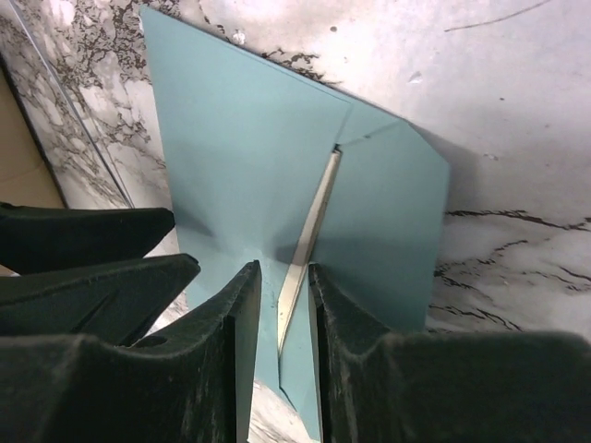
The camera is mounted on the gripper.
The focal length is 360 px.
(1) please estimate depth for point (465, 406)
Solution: The camera is separated from point (465, 406) by 0.030 m.
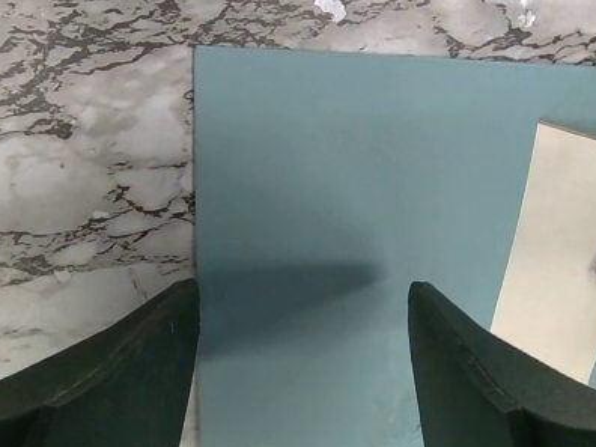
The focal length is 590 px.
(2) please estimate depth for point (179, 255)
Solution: The camera is separated from point (179, 255) by 0.151 m.
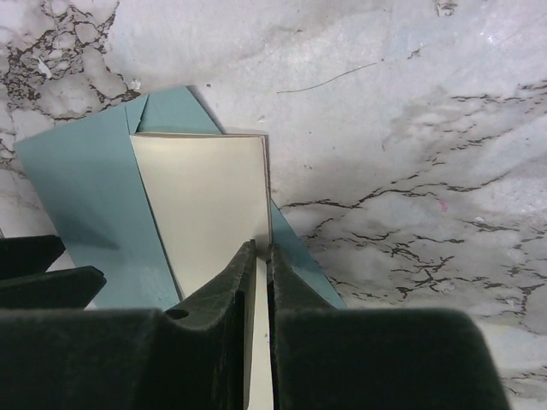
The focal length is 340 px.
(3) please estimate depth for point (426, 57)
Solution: The camera is separated from point (426, 57) by 0.102 m.
